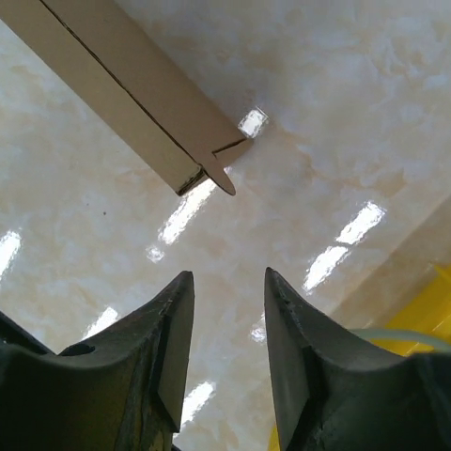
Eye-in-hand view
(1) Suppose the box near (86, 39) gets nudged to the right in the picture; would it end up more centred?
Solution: yes
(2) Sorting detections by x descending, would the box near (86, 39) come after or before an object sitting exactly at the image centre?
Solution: after
